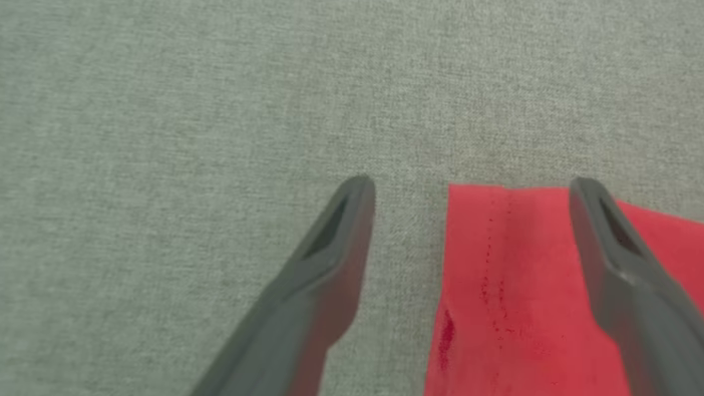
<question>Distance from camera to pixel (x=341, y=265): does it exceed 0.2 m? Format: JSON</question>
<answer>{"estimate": false}</answer>
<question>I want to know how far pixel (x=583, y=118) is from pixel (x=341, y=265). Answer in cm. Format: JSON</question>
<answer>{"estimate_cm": 12.4}</answer>
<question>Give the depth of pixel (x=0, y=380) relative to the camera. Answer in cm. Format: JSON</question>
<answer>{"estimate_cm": 15.0}</answer>
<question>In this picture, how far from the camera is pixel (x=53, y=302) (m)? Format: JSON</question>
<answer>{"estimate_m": 0.155}</answer>
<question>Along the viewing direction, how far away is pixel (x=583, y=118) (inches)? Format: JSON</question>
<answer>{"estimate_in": 6.5}</answer>
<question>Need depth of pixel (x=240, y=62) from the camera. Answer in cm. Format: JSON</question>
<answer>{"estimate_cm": 17.6}</answer>
